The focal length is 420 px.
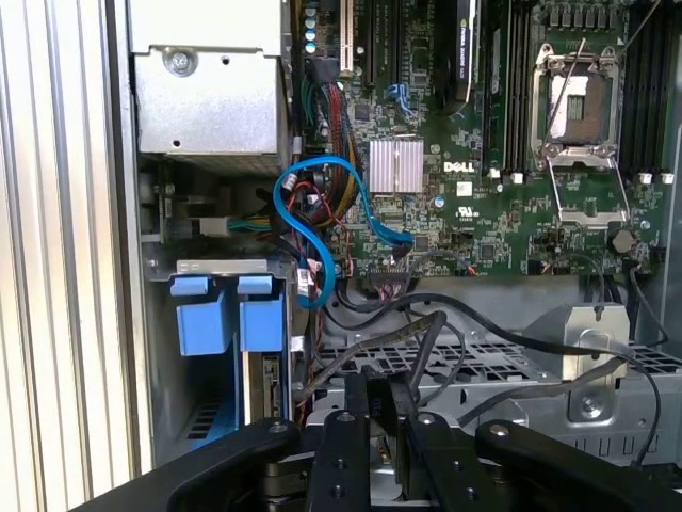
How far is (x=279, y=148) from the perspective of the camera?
0.209m

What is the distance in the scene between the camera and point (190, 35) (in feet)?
0.601

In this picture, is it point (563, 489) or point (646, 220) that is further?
point (646, 220)

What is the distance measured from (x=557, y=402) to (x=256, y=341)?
0.221 metres

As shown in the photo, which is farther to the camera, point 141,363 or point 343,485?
point 141,363

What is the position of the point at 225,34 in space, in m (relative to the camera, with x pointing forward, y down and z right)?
(0.185, -0.100, -0.051)

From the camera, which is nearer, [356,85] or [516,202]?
[356,85]

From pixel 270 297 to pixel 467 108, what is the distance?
237 millimetres

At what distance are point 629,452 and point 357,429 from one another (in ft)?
0.993

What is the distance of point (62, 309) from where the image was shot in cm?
34.8

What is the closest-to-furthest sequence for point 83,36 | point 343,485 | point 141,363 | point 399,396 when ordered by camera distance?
point 343,485
point 399,396
point 141,363
point 83,36

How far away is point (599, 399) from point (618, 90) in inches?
10.05

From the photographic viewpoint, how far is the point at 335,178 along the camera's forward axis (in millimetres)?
281

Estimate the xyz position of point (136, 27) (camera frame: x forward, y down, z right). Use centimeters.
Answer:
(18.0, -10.1, -8.7)

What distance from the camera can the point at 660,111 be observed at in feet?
1.160

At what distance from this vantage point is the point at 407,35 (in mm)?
331

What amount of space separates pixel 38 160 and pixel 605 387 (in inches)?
18.32

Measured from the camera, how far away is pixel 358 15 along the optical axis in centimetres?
32.0

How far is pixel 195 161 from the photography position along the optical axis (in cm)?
21.8

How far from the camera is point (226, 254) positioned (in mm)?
233

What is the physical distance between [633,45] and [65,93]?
46.7 cm

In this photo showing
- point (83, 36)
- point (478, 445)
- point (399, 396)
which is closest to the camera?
point (478, 445)

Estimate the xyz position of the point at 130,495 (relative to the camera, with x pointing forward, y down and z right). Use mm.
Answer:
(81, 45, -41)
